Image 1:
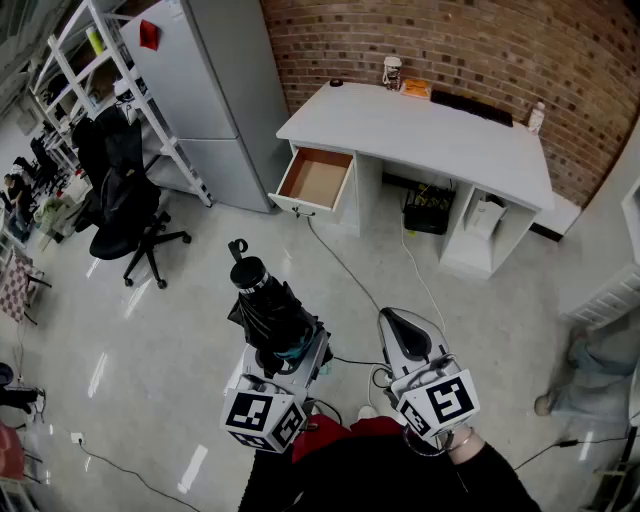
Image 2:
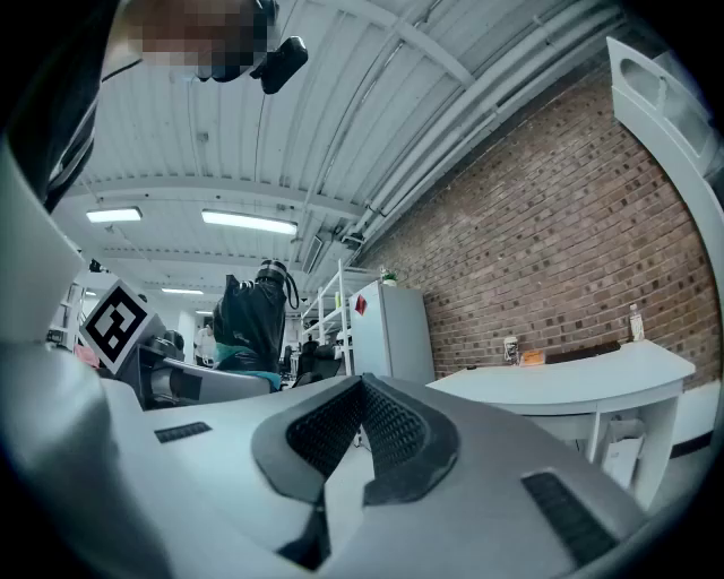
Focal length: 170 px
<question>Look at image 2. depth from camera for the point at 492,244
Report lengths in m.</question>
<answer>1.05</answer>
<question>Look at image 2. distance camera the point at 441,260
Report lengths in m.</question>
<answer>1.45</answer>
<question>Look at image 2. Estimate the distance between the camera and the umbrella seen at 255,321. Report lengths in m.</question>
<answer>0.15</answer>
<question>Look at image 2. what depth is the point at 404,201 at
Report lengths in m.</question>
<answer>1.67</answer>
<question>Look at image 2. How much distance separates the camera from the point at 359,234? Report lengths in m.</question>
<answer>2.31</answer>
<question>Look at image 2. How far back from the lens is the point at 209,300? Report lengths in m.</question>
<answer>3.93</answer>
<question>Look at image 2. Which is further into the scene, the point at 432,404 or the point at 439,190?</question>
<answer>point at 439,190</answer>
